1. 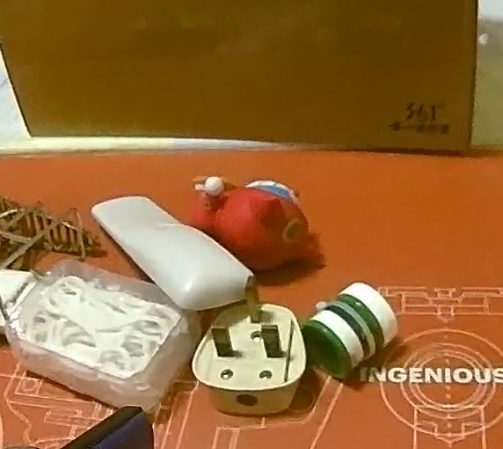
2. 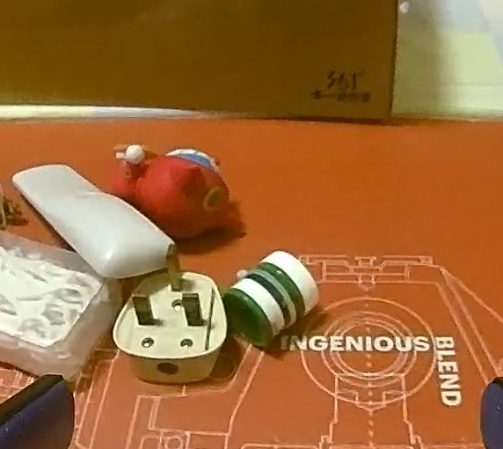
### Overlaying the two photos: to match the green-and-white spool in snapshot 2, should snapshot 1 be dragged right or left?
left

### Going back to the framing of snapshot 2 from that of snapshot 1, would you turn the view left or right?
right

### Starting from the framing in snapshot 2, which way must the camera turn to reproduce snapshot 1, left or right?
left

